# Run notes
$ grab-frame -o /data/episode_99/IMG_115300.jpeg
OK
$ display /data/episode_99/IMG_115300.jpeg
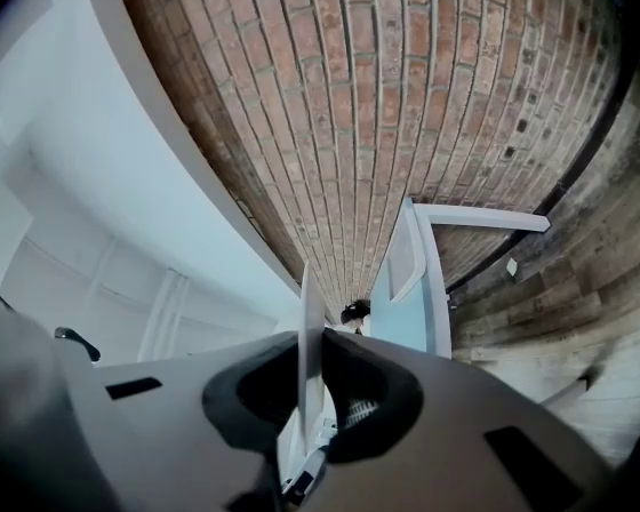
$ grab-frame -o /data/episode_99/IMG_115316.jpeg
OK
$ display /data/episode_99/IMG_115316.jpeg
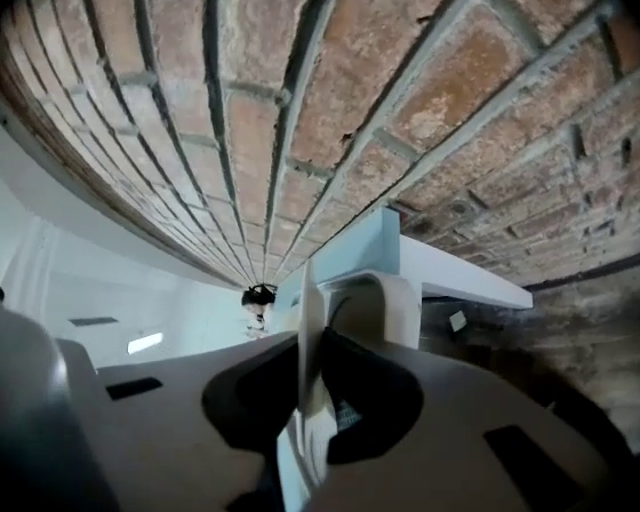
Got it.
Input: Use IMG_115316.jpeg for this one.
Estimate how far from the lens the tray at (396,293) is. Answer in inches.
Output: About 4 inches from the camera.
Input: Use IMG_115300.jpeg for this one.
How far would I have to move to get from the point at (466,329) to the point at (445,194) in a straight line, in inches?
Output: 47 inches
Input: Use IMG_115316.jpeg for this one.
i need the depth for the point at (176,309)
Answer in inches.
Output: About 114 inches from the camera.
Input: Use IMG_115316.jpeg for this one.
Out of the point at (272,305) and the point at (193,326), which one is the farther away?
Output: The point at (193,326), I'd say.
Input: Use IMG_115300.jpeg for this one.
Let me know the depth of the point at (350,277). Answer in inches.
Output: Somewhere near 53 inches.
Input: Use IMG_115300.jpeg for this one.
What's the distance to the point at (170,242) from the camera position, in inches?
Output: The point at (170,242) sits about 36 inches away.
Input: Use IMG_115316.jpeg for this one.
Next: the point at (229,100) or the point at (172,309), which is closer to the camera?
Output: The point at (229,100), it seems.
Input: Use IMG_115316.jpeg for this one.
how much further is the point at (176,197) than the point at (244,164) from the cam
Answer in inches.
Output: I'd say 3 inches.
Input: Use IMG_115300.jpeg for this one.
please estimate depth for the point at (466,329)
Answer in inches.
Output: The point at (466,329) sits about 42 inches away.
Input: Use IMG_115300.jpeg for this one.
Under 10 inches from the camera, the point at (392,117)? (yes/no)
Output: no
